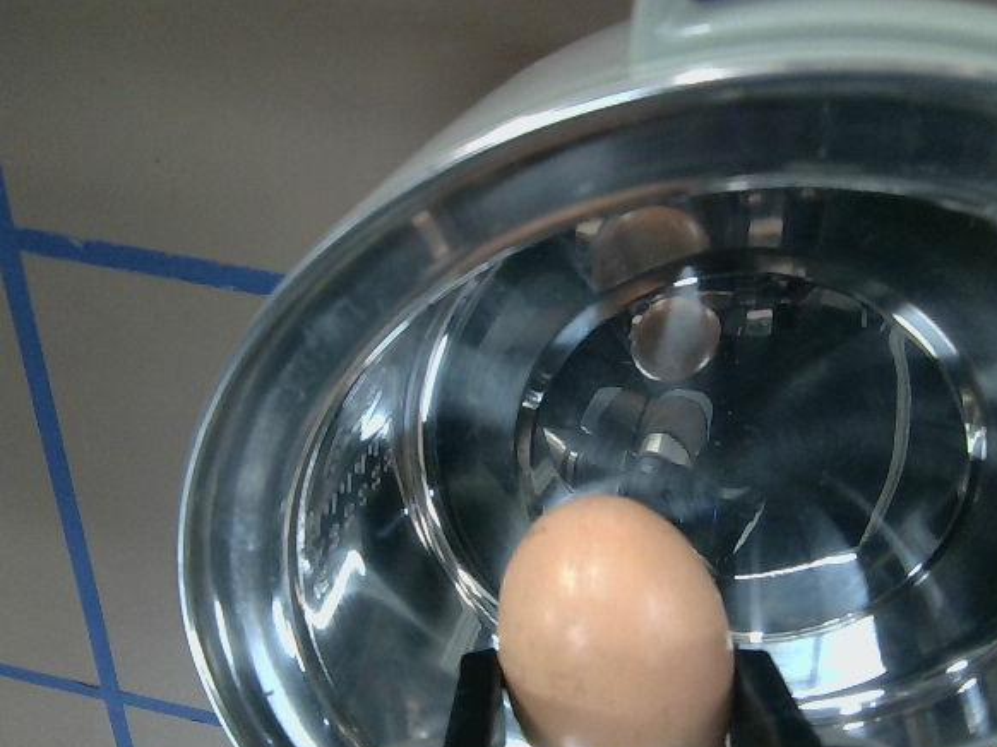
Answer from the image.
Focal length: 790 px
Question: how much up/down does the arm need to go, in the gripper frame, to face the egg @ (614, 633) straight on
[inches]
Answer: 0.8 up

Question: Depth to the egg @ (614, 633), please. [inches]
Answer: 5.5

